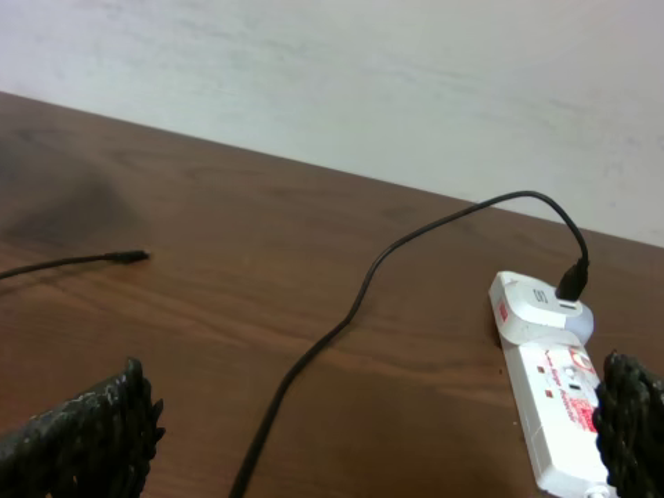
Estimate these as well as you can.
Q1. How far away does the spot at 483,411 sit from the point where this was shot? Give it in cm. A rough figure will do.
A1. Roughly 30 cm from the viewpoint.

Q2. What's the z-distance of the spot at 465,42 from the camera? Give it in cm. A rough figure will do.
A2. It's roughly 51 cm from the lens.

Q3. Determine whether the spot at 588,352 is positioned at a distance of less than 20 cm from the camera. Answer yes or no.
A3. no

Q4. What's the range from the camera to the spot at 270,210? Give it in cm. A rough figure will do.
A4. It's roughly 50 cm from the lens.

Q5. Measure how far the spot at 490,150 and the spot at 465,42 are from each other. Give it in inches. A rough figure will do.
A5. Best guess: 5 in.

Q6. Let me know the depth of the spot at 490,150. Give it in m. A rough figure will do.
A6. I'd say 0.57 m.

